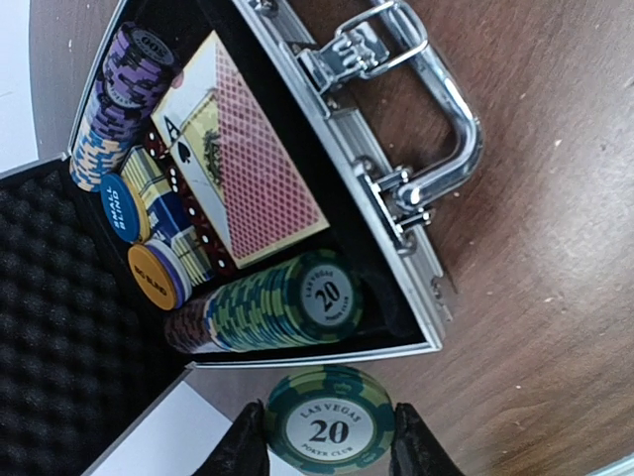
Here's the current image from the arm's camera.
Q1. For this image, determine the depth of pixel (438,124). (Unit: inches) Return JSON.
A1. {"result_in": 4.3}

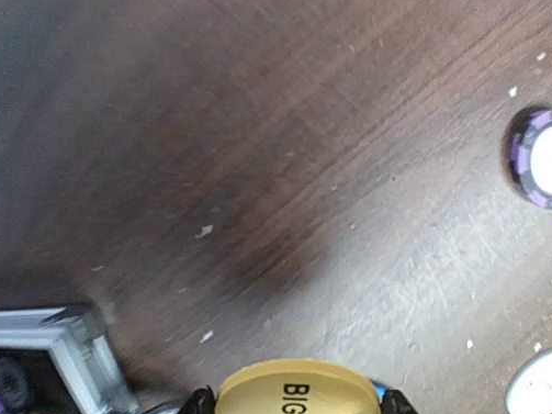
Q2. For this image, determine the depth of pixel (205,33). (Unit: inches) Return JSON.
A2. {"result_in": 4.8}

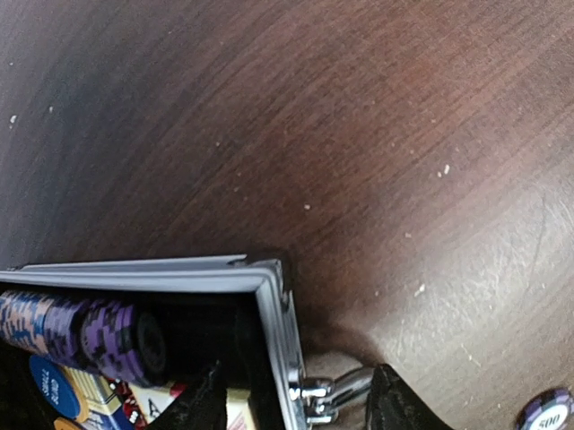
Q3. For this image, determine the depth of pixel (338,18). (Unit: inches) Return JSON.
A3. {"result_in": 3.9}

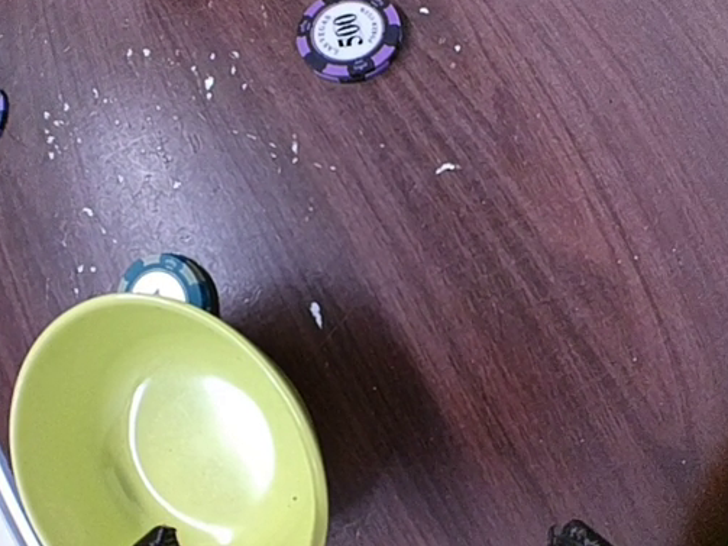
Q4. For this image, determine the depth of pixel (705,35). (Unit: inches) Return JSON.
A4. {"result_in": 6.2}

